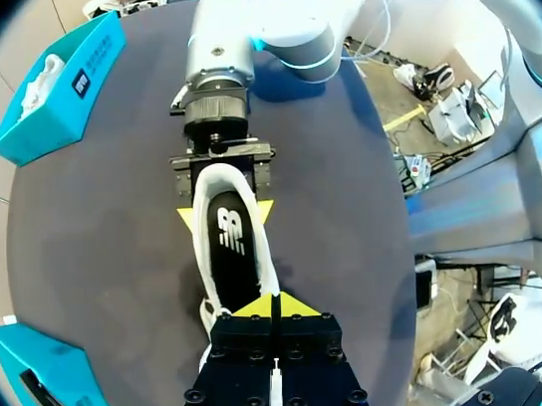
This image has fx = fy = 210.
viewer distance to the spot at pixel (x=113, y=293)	0.238 m
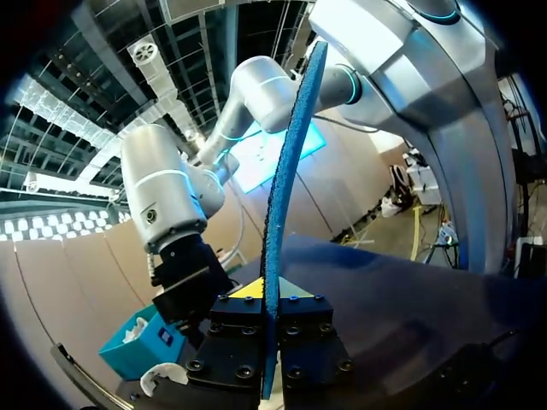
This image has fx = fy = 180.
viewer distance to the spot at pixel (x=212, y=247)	2.296 m
